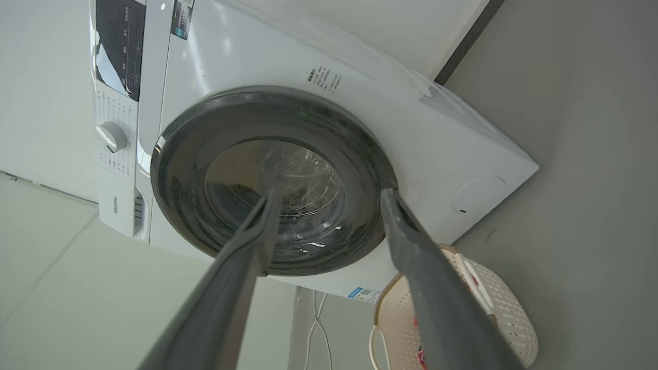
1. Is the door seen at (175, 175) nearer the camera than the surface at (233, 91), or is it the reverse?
the surface at (233, 91)
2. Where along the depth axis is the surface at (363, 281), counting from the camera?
0.758 m
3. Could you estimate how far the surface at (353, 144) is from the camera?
0.426 m
